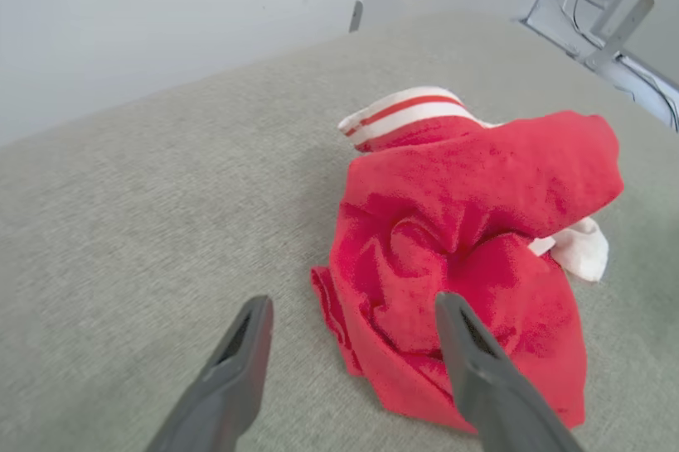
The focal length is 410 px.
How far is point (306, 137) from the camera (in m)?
0.279
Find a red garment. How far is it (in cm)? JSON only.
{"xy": [463, 188], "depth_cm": 17.6}
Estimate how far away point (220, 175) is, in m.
0.244
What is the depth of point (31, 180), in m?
0.217
